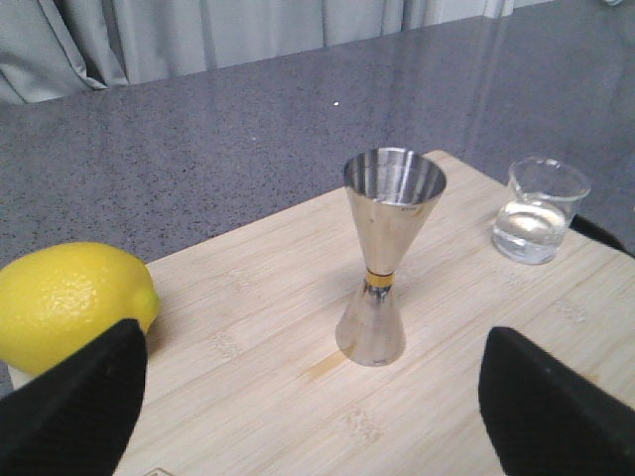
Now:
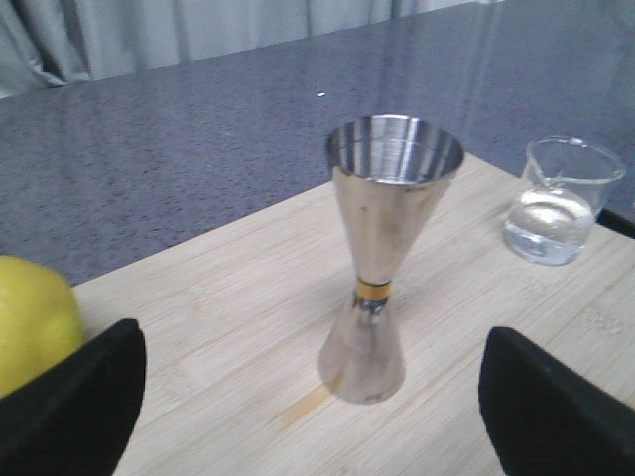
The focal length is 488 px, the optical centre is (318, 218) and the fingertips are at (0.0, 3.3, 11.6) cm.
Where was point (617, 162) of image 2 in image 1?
[585, 182]
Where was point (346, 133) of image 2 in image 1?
[358, 161]
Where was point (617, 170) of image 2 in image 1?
[584, 189]
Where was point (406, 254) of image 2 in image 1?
[405, 253]
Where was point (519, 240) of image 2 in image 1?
[505, 242]
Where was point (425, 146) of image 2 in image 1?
[419, 172]
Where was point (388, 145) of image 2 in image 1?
[391, 170]
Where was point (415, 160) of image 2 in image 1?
[411, 182]
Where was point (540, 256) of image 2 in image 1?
[521, 256]
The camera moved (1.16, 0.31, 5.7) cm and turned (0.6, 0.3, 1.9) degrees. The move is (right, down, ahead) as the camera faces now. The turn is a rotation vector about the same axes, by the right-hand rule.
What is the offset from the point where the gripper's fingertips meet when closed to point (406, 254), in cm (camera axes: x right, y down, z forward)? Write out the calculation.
Match in image 1: (405, 253)
Lens distortion: small
Corrected for the turn = (405, 253) rotated by (-0.6, -0.3, -1.9) degrees = (404, 255)
Disparity in x = 404 - 406 = -2 px, too small to triangulate
Depth ≈ 18.5 cm
Right of the camera = (x - centre x) × depth / focal length = (406 - 318) × 18.5 / 488 = 3.3 cm
Down from the camera = (y - centre y) × depth / focal length = (254 - 218) × 18.5 / 488 = 1.4 cm
From the fingertips = (right, down, depth) - fingertips = (3.3, 1.4, 18.5) - (0.0, 3.3, 11.6) = (3.3, -1.9, 6.9) cm
Is that point where the fingertips would close? no
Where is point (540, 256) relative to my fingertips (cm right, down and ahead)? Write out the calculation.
Match in image 1: (521, 256)
Lens distortion: small
Corrected for the turn = (521, 256) rotated by (-0.6, -0.3, -1.9) degrees = (519, 254)
Disparity in x = 519 - 540 = -21 px
Pixels from centre = 519 - 318 = 201 px
Depth = (focal length × move right - pixels from centre × move ahead) / disparity = (488 × 1.16 - 201 × 5.7) / (-21) = (566.08 - 1145.7) / (-21) = -579.62 / (-21) = 27.6 cm
Right of the camera ≈ 12.4 cm
Down from the camera ≈ 2.1 cm
From the fingertips = (right, down, depth) - fingertips = (12.4, 2.1, 27.6) - (0.0, 3.3, 11.6) = (12.4, -1.2, 16.0) cm
Is that point where the fingertips would close? no
